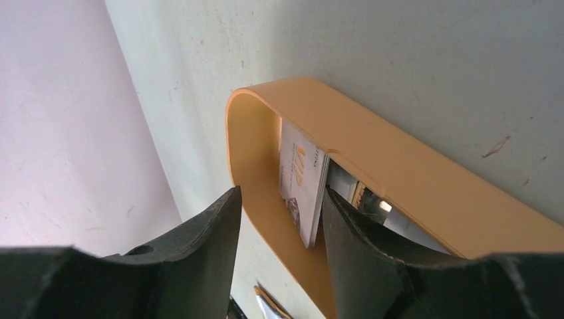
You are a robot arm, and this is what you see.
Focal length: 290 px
From where the camera stands, is the surface at column 290, row 242 or the surface at column 40, row 64 closer?
The surface at column 290, row 242.
From the camera, how far is the surface at column 501, row 250?
3.1 inches.
The surface at column 225, row 66 vs the surface at column 169, row 106: is the first one nearer the camera?
Yes.
